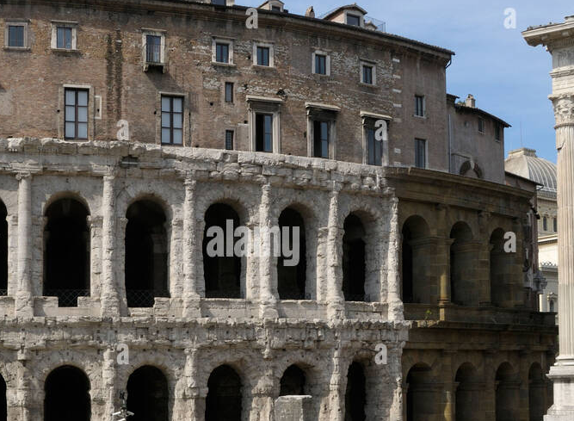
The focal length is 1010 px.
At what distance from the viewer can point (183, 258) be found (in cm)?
3801

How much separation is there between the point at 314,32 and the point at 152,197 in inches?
399

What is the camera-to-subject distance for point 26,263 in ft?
119

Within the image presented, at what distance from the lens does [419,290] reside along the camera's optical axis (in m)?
44.7

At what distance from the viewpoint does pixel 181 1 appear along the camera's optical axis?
130ft

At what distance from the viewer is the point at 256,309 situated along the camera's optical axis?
3878cm

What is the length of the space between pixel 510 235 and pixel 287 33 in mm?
14658

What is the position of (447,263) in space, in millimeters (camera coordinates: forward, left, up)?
(44458, -7043, -2347)

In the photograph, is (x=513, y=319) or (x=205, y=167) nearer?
(x=205, y=167)

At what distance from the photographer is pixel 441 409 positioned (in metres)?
43.5

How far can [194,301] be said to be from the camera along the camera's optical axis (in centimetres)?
3760

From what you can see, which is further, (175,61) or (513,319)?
(513,319)

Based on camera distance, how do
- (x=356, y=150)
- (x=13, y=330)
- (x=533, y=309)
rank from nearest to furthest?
(x=13, y=330), (x=356, y=150), (x=533, y=309)

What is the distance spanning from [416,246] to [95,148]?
15.5 meters

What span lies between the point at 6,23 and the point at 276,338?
15676mm

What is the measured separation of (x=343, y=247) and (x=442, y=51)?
1000 cm

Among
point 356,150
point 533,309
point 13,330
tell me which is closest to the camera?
point 13,330

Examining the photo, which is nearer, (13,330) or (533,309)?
(13,330)

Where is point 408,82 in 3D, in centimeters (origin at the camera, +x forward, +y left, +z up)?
(4552, -536, 565)

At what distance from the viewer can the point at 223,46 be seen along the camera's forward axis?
133 feet

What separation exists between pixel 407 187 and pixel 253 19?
957 cm

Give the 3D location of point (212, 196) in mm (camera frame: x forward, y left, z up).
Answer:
(38973, 2851, 525)

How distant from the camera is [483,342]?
148ft
